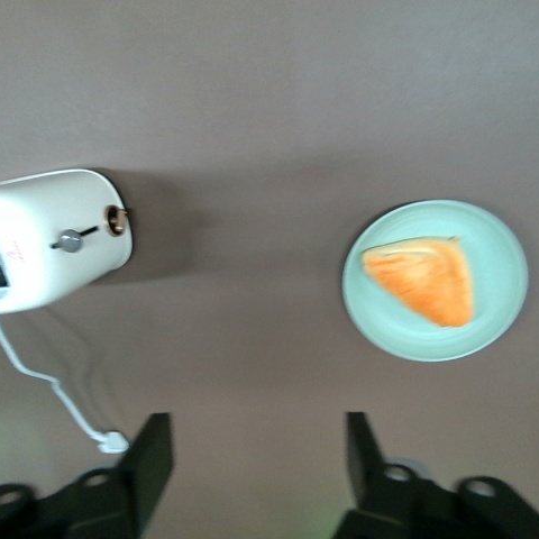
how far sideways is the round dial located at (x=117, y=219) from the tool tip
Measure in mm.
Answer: left by 202 mm
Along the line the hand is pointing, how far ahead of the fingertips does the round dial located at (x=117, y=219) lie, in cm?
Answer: 38.3 cm
